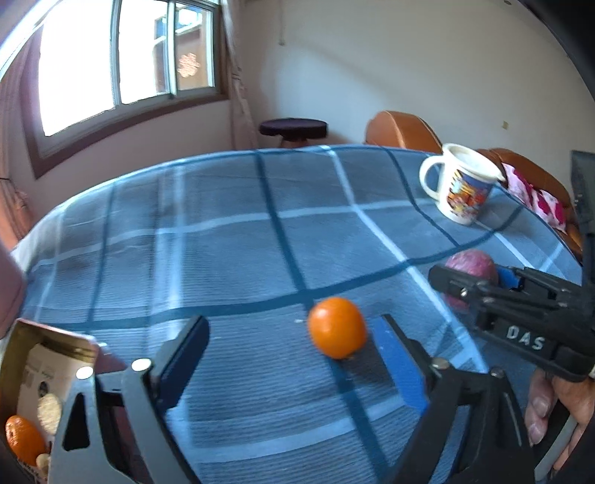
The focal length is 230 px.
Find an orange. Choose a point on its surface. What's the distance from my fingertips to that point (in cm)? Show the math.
Where the fingertips would meet: pixel (290, 314), depth ≈ 13.1 cm
Orange: pixel (335, 321), depth ≈ 12.9 cm
Ahead = object depth - fingertip depth = 12.9 - 13.1 = -0.2 cm
Right of the fingertips ≈ 2.7 cm
Down from the fingertips ≈ 0.5 cm
Total distance = √(ahead² + right² + down²) = √((-0.2)² + 2.7² + 0.5²) = 2.8 cm
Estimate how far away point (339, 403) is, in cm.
11.4
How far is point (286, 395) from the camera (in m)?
0.12
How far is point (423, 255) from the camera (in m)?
0.21
